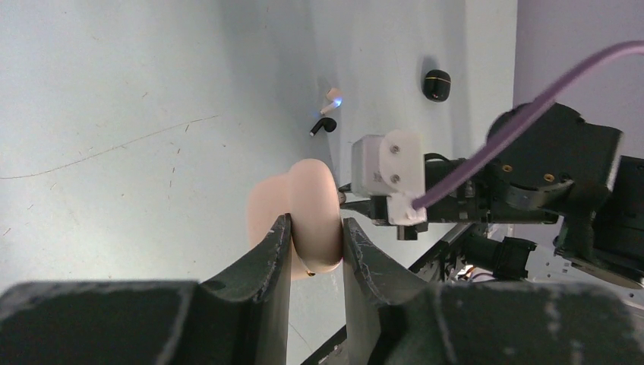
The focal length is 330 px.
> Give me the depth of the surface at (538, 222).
about 25.9 cm
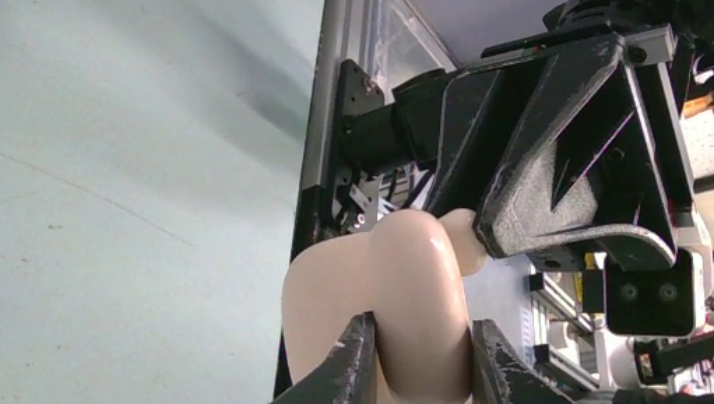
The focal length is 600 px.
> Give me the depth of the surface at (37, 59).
about 39.0 cm
